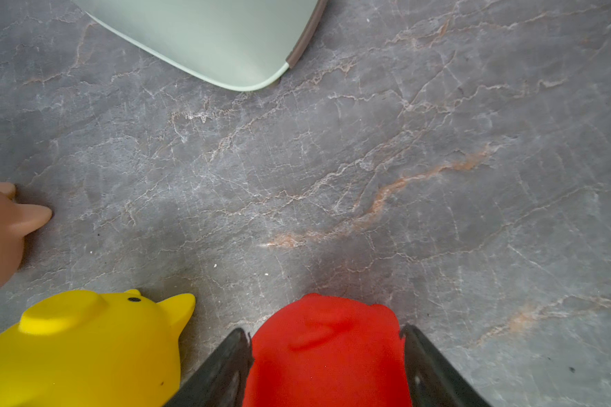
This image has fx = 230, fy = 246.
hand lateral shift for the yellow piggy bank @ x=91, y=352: Left 128 millimeters.
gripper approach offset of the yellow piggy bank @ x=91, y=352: 16 millimeters.
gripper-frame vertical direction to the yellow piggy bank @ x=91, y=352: Down.
